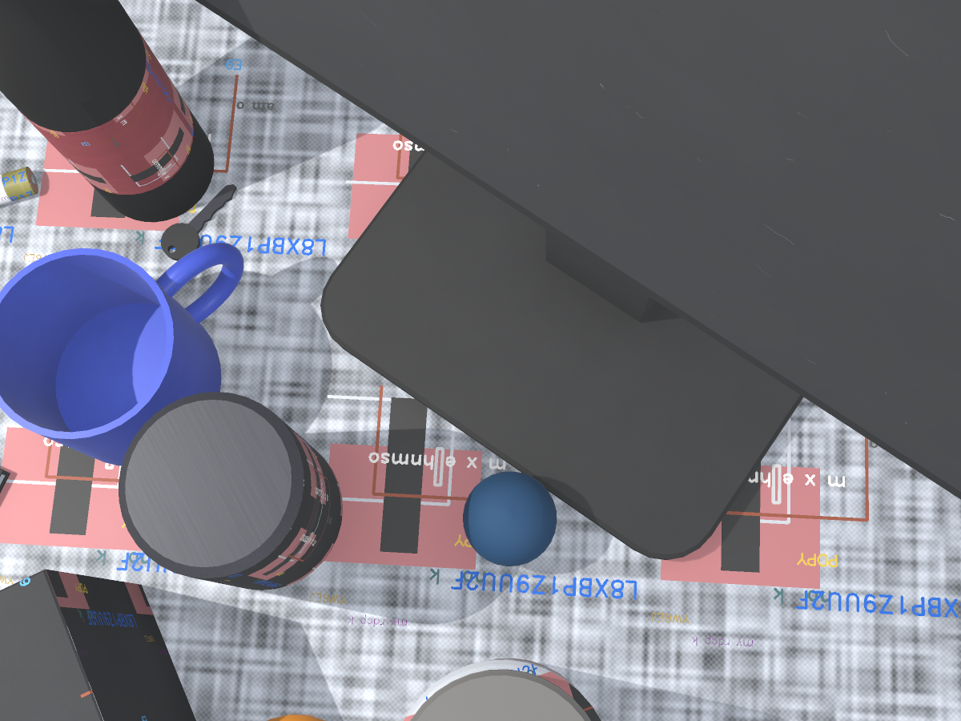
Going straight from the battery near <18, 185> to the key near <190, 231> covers 9 cm.
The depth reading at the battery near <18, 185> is 64 cm.
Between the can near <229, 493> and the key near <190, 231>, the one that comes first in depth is the can.
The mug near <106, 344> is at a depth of 63 cm.
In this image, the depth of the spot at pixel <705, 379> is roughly 60 cm.
